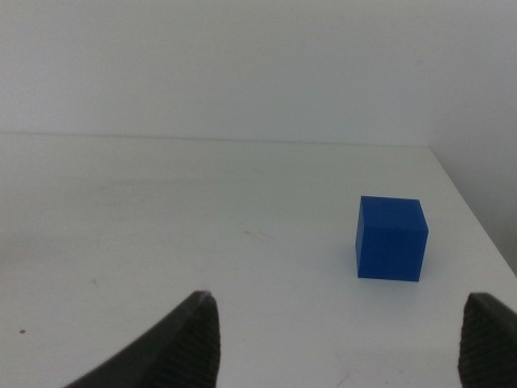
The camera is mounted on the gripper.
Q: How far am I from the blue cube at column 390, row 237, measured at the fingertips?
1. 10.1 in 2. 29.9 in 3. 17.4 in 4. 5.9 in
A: 1.
